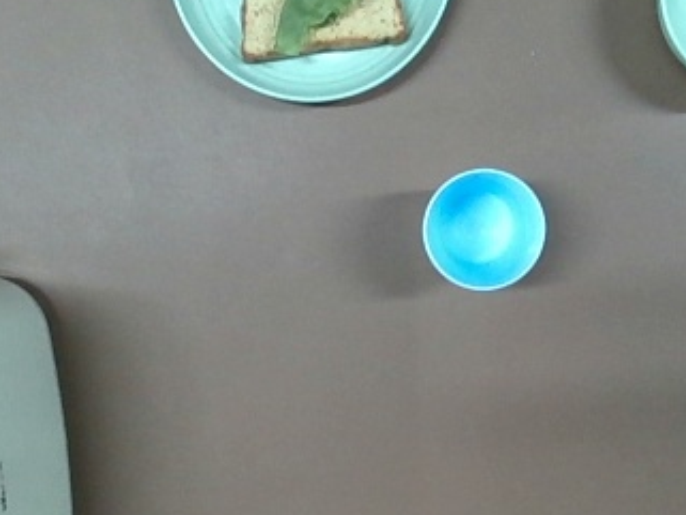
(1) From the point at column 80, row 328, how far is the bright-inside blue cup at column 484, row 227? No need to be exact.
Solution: 0.31 metres.
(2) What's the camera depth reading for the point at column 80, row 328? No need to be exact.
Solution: 0.63 metres.
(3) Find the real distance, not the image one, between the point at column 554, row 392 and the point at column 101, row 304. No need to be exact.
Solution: 0.35 metres.
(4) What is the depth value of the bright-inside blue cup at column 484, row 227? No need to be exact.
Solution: 0.61 metres.
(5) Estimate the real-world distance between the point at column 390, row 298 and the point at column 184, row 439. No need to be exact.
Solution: 0.19 metres.
